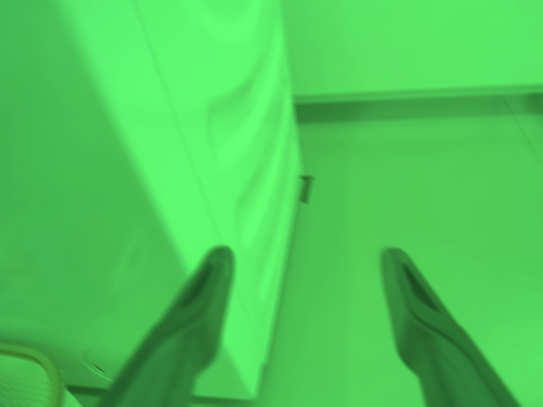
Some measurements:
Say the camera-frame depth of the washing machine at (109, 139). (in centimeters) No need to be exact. 19 centimeters
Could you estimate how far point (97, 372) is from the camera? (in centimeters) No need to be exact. 38 centimeters
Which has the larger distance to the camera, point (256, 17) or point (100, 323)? Point (256, 17)
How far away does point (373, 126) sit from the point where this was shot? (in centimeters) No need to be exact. 83 centimeters
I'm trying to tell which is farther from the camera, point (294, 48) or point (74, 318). Point (294, 48)
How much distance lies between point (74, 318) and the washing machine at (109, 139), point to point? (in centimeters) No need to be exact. 19 centimeters
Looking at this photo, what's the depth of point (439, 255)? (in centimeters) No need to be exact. 52 centimeters
